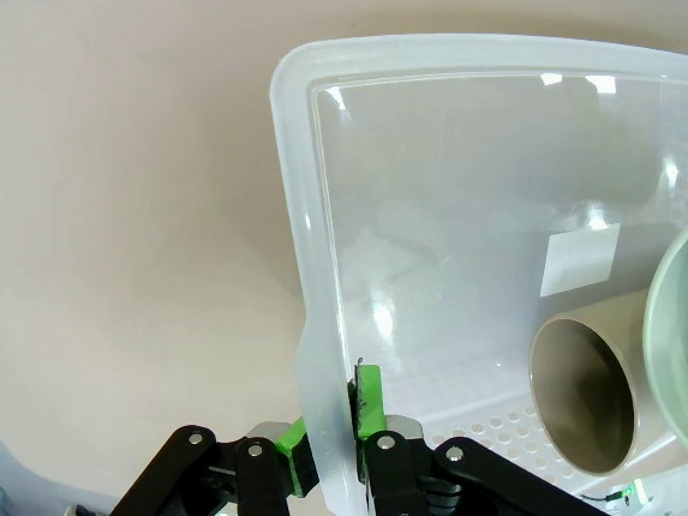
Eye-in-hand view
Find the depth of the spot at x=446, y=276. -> approx. 21.2 centimeters
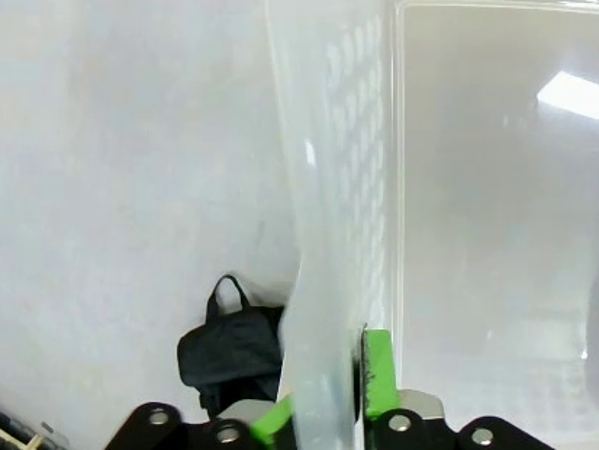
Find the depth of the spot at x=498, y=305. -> approx. 20.7 centimeters
